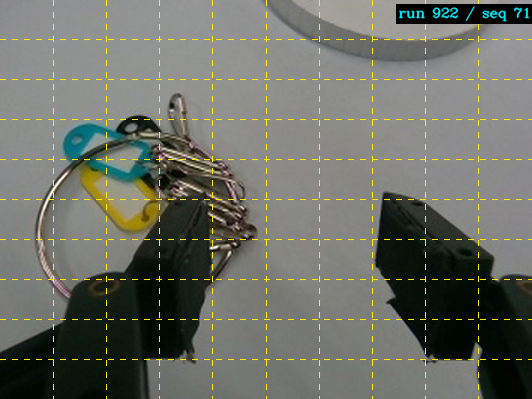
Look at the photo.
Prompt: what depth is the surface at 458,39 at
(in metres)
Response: 0.215 m.

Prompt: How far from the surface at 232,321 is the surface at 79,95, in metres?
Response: 0.144 m.

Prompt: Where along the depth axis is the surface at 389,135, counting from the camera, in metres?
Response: 0.196 m.

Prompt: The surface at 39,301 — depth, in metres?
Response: 0.153 m.

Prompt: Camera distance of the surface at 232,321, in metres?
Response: 0.154 m.

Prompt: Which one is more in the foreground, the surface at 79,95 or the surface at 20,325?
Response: The surface at 20,325.

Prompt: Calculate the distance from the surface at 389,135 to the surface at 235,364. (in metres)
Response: 0.138 m.

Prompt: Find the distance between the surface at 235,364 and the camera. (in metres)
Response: 0.148 m.

